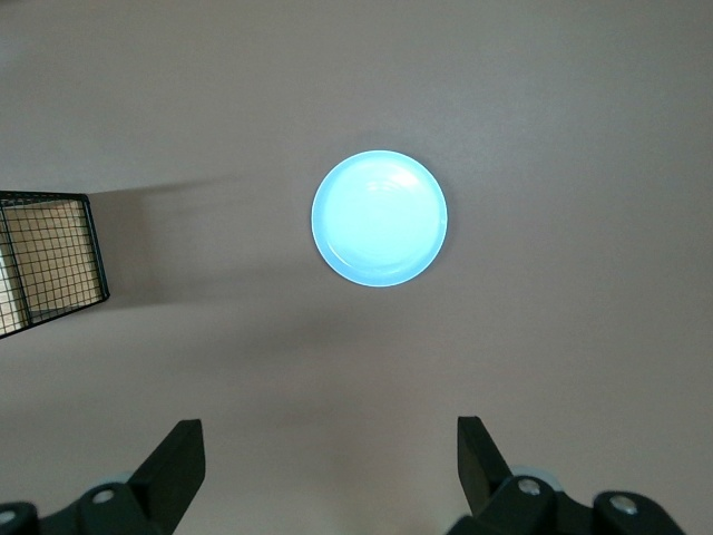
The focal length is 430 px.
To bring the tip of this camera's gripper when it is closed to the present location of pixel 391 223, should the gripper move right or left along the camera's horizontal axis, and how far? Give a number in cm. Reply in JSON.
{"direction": "right", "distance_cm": 5.5}

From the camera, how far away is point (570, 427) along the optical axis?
0.631 m

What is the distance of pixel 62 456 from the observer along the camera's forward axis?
0.693 m

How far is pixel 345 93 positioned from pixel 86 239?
1.384ft

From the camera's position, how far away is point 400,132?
1.904 feet

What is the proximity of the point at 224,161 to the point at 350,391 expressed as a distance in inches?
14.95

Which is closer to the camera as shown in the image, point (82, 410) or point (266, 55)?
point (266, 55)

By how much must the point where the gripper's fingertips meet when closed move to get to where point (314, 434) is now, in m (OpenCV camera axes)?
(-0.057, 0.193, 0.495)

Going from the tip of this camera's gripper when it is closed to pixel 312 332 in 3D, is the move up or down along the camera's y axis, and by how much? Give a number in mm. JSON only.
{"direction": "down", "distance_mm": 33}

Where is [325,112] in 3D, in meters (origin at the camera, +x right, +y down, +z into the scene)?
(-0.045, -0.213, 0.582)

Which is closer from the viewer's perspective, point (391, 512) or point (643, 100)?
point (643, 100)

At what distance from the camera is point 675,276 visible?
1.925ft

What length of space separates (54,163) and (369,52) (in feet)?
1.560

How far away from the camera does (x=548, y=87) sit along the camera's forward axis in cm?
55.9

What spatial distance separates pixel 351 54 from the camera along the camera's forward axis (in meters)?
0.568

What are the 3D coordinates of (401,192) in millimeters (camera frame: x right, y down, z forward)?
(58, -105, 589)

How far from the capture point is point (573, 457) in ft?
2.092

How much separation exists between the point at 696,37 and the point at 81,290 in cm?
87.3

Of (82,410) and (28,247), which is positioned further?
(82,410)

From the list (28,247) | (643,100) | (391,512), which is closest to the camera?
(28,247)

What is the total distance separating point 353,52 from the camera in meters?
0.567

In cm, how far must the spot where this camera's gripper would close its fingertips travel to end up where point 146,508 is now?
6.9

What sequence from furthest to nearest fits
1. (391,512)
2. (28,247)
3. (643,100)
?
(391,512), (643,100), (28,247)

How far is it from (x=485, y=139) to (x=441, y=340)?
28.4 centimetres

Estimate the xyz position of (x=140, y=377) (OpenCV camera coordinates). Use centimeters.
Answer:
(-33.8, 16.7, 66.2)

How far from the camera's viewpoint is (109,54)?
1.926 feet

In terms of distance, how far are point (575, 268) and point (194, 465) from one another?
0.578 metres
